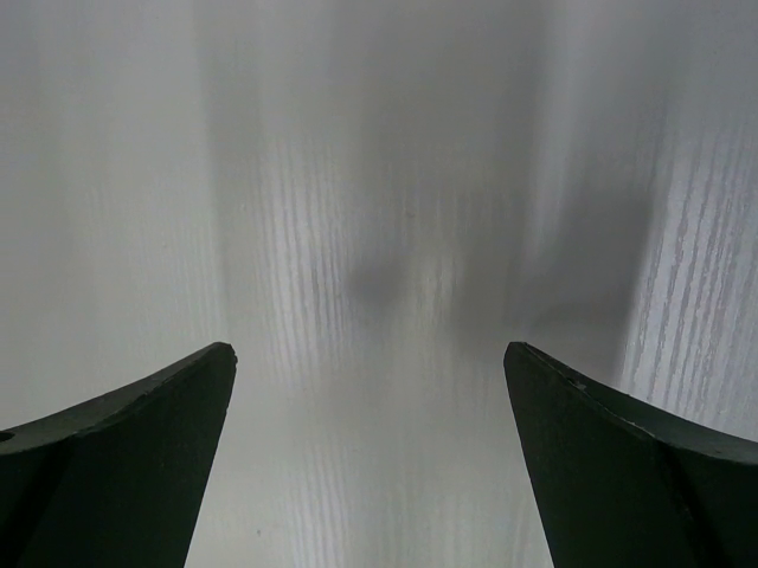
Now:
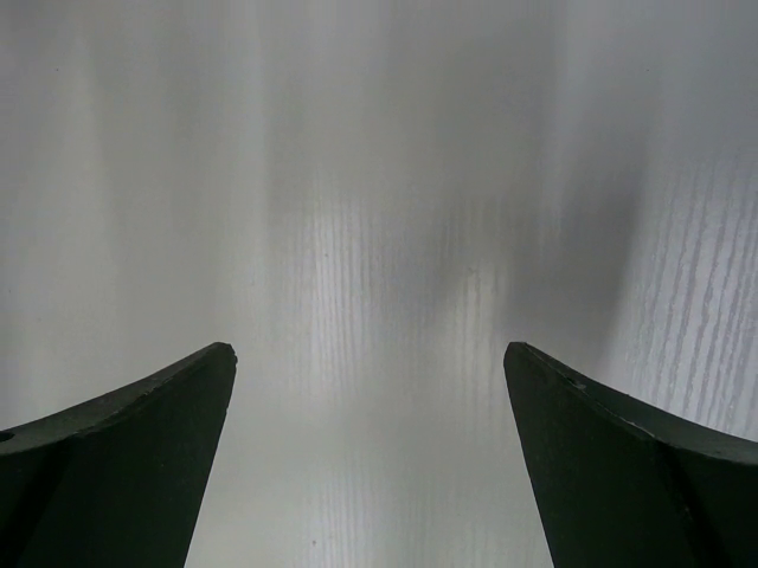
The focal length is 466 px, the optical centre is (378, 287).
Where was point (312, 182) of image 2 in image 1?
[218, 118]
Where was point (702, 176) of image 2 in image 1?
[678, 79]
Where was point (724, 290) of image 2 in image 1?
[703, 220]
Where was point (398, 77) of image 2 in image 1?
out of view
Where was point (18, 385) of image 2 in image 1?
out of view
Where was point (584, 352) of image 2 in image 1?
[542, 303]
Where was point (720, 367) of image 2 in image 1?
[699, 313]
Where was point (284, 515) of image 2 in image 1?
[224, 504]
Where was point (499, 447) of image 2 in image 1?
[451, 419]
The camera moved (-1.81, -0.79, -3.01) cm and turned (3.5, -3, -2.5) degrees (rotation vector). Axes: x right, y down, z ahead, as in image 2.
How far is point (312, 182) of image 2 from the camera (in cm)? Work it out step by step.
Same point in image 1: (218, 118)
Lens distortion: small
Without the rotation = (218, 118) rotated by (-3.5, 3, 2.5) degrees = (254, 146)
Shift in x = 254 - 312 = -58 px
Pixels from centre = 254 - 378 = -124 px
Depth = (focal length · move right - pixels from centre · move ahead) / shift = (466 · (-1.81) - (-124) · (-3.01)) / (-58) = (-843.46 - 373.24) / (-58) = -1216.7 / (-58) = 21.0 cm
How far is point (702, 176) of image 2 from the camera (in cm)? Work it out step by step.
Same point in image 1: (678, 79)
Lens distortion: small
Without the rotation = (678, 79) rotated by (-3.5, 3, 2.5) degrees = (714, 119)
Shift in y = 119 - 176 = -57 px
Pixels from centre = 119 - 287 = -168 px
Depth = (focal length · move down - pixels from centre · move ahead) / shift = (466 · (-0.79) - (-168) · (-3.01)) / (-57) = (-368.14 - 505.68) / (-57) = -873.82 / (-57) = 15.3 cm
